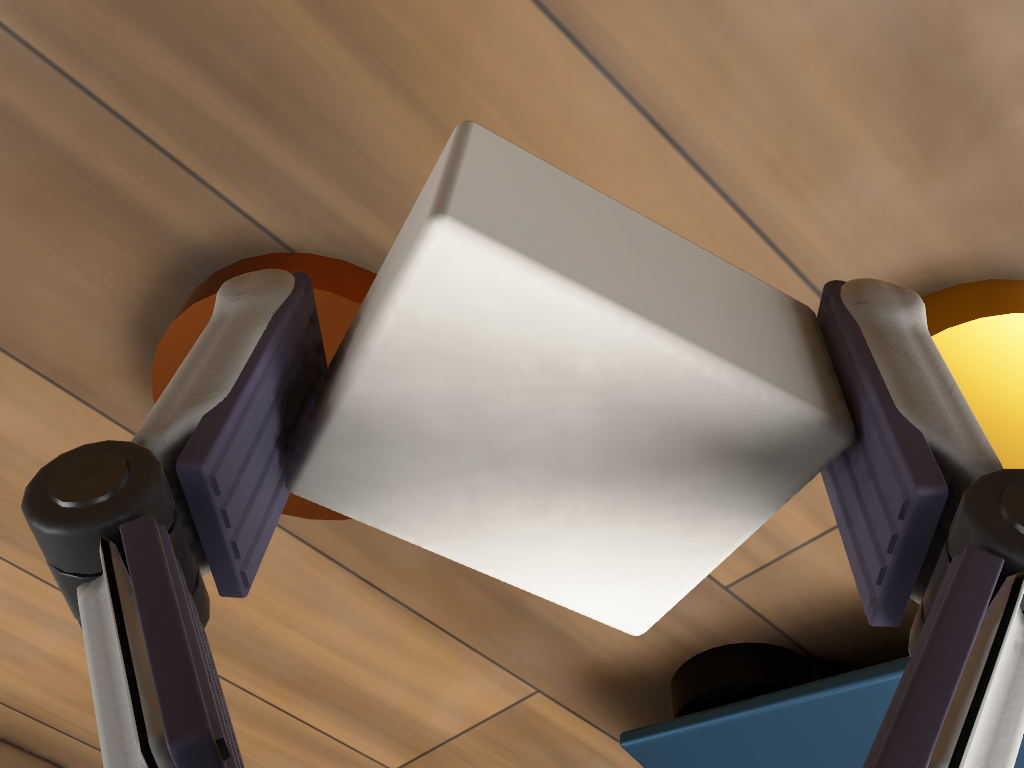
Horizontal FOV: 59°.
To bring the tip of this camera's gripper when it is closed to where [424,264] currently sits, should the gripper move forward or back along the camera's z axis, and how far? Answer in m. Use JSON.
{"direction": "back", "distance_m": 0.035}

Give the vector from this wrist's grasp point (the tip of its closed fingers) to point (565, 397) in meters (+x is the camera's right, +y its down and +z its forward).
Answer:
(-0.001, 0.004, -0.025)

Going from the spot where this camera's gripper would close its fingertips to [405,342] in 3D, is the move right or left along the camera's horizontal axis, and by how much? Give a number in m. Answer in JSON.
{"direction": "left", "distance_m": 0.020}

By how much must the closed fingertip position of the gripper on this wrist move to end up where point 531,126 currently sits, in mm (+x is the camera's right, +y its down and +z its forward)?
(-3, -58, 77)

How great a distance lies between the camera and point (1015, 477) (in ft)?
0.318

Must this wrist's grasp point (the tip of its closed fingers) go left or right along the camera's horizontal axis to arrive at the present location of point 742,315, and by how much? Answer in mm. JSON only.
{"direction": "right", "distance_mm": 23}

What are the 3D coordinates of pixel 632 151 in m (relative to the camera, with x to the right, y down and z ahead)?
(0.029, -0.055, 0.215)

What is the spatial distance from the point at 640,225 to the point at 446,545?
0.053m

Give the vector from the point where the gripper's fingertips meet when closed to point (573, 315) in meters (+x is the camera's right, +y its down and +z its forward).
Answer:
(0.000, -0.006, -0.033)

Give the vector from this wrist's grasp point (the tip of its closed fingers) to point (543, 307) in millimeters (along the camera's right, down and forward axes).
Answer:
(-4, -6, -33)

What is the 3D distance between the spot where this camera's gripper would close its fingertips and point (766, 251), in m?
0.113

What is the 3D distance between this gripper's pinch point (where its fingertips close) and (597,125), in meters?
0.096

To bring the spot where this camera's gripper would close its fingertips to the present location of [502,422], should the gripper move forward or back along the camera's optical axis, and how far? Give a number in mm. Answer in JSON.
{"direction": "back", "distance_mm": 22}

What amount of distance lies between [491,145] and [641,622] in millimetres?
73

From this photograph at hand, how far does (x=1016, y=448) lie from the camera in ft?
0.789

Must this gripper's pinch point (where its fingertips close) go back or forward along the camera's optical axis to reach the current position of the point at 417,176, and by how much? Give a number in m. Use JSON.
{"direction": "forward", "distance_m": 0.087}

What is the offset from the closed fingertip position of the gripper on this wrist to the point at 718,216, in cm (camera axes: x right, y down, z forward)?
(4.4, -3.9, 8.7)

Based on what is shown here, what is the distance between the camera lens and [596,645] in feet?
1.080

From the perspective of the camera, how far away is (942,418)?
105mm

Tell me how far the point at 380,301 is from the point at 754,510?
56mm
